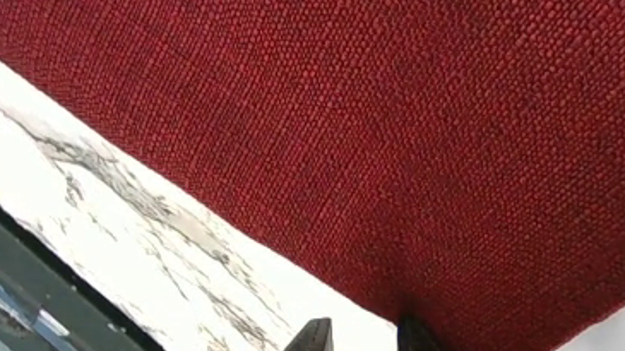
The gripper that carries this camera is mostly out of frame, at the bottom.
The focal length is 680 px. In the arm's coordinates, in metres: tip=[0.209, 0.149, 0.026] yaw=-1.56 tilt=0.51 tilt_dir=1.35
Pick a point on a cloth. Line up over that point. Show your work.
Cloth: at (502, 79)
Spot straight below the gripper: (397, 289)
Offset right in the image ≈ 0.023 m
Offset up in the image ≈ 0.066 m
Image right, in the arm's axes = (cos(yaw), sin(yaw)) = (cos(-1.56), sin(-1.56)) = (0.011, -1.000)
Image up, in the arm's axes = (-sin(yaw), cos(yaw)) = (1.000, 0.011)
Move = offset right × image right + offset up × image up = 0.023 × (0.011, -1.000) + 0.066 × (1.000, 0.011) = (0.066, -0.022) m
Target = tip + move = (0.209, 0.149) + (0.066, -0.022) = (0.275, 0.127) m
Distance to move = √(0.066² + (-0.022)²) = 0.070 m
Already lined up (within 0.02 m)? 0.070 ≥ 0.02, so no
